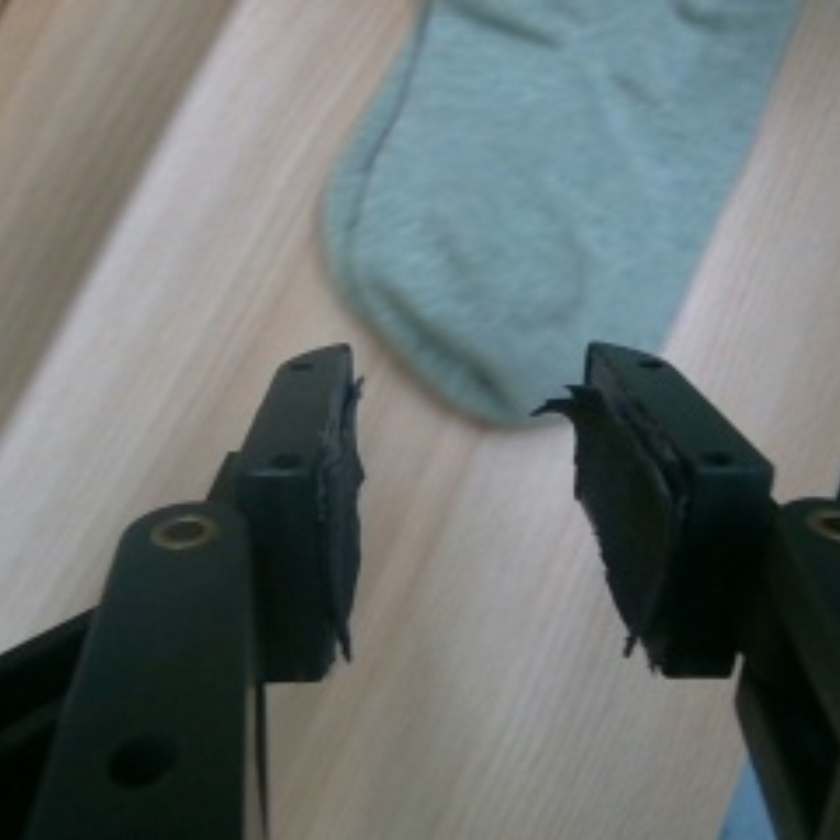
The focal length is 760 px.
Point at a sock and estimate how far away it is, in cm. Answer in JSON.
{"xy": [533, 183], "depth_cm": 16.0}
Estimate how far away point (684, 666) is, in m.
0.085
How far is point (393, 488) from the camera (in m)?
0.164
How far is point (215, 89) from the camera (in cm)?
17.0
